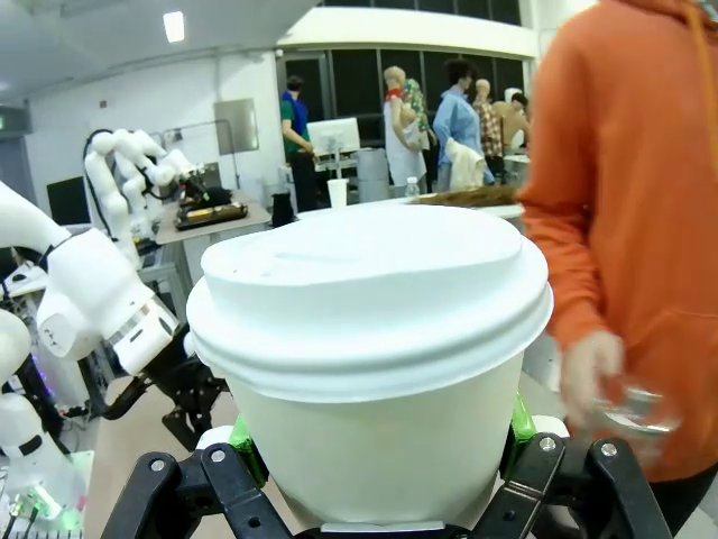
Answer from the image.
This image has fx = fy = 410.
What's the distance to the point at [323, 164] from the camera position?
16.4 feet

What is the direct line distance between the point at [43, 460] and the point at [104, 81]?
20.0 feet

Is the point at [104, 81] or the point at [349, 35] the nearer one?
The point at [104, 81]

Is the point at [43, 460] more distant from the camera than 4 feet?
No

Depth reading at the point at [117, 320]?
1.4 feet

